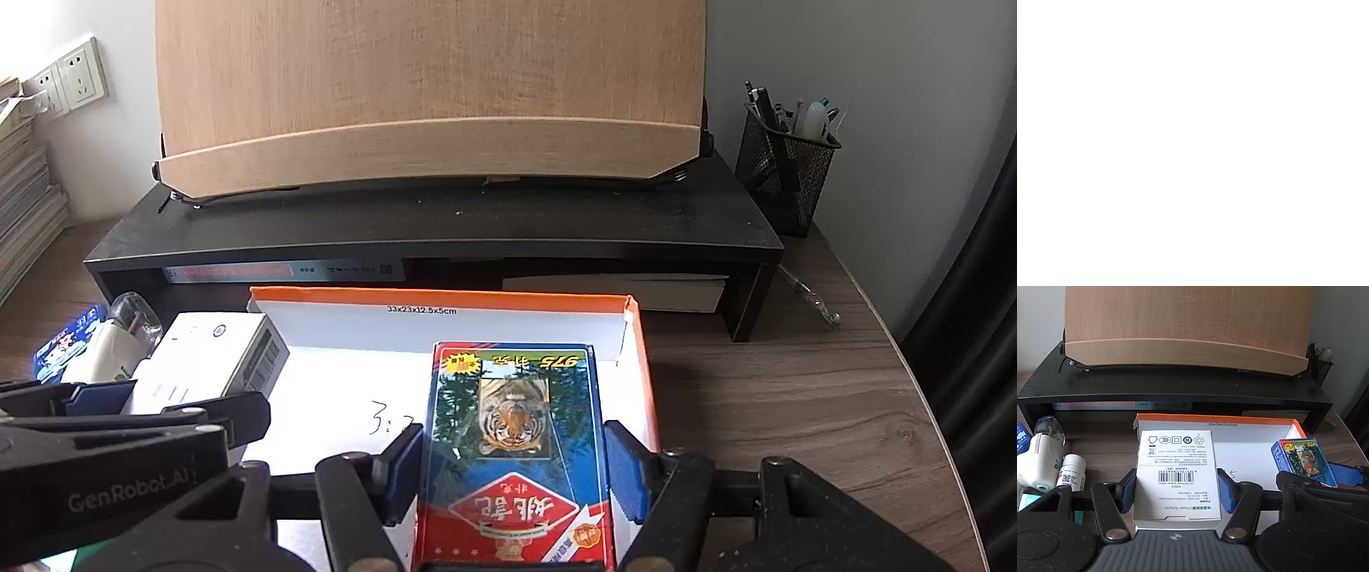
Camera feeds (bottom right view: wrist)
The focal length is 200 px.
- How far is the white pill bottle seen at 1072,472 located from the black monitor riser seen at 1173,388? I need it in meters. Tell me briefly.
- About 0.155 metres.
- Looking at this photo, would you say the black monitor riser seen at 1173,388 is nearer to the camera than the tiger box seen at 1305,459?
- No
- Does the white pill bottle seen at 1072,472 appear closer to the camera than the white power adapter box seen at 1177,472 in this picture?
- No
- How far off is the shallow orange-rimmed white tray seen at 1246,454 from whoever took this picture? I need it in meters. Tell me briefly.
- 0.282 metres.
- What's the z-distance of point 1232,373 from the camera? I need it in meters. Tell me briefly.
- 0.287 metres, roughly.
